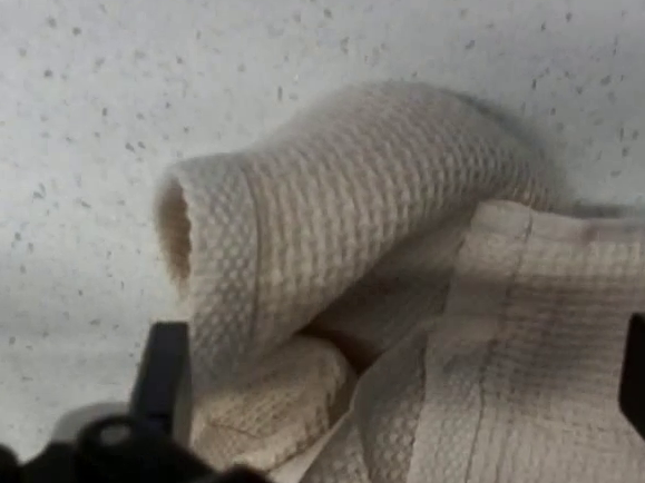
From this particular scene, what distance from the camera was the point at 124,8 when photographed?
24.5 centimetres

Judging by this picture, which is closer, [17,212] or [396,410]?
[396,410]

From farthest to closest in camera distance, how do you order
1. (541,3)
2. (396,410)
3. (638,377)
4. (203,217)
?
(541,3)
(396,410)
(203,217)
(638,377)

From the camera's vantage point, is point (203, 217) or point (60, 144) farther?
point (60, 144)

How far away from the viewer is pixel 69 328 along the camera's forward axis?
0.929 feet

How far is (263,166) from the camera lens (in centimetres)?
19.9

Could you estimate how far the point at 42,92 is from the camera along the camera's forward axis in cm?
25.2

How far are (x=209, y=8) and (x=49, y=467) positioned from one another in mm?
170

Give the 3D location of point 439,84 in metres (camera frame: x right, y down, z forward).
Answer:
(0.037, -0.050, 0.266)

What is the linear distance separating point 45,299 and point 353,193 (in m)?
0.13

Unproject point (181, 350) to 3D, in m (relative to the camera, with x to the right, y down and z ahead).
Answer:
(-0.025, 0.019, 0.143)

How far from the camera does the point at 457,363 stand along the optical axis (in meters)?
0.25

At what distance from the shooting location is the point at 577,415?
9.55 inches

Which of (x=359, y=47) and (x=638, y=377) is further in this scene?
(x=359, y=47)

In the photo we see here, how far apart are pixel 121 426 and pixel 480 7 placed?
19.0cm

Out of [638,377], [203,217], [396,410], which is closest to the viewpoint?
[638,377]

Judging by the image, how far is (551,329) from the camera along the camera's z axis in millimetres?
245

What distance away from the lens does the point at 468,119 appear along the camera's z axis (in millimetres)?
242

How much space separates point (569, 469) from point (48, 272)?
0.581 ft

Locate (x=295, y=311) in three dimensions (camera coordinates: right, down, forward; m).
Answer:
(-0.007, 0.017, 0.201)

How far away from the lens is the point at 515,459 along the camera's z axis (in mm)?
239

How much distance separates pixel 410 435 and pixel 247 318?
7.3 cm
